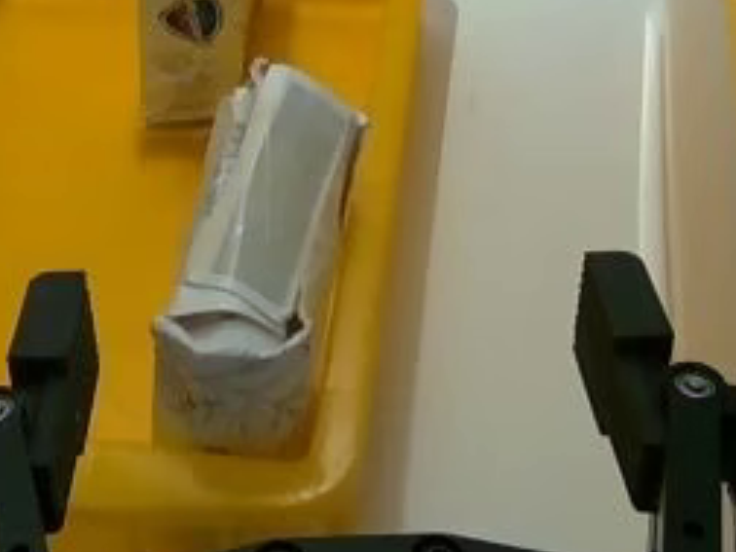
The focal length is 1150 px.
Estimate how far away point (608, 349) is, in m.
0.164
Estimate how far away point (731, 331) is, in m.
0.221
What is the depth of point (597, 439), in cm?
30.9
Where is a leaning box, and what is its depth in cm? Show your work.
Pixel: (264, 249)
Opposite edges: (218, 452), (290, 64)
Apparent size = √((290 − 218)² + (452 − 64)²) = 395 px
Actual size ≈ 7.4 cm
Depth = focal length × actual size ÷ apparent size = 1150 × 7.4 ÷ 395 = 21.5 cm
